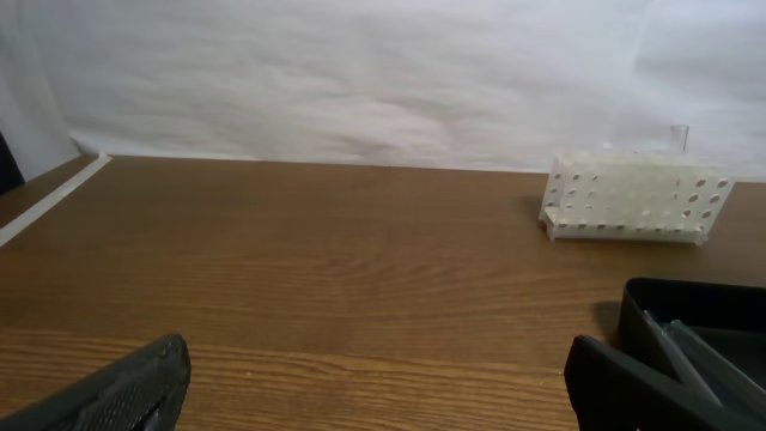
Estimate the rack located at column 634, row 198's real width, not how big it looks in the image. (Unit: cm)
Something like 9.9 centimeters.

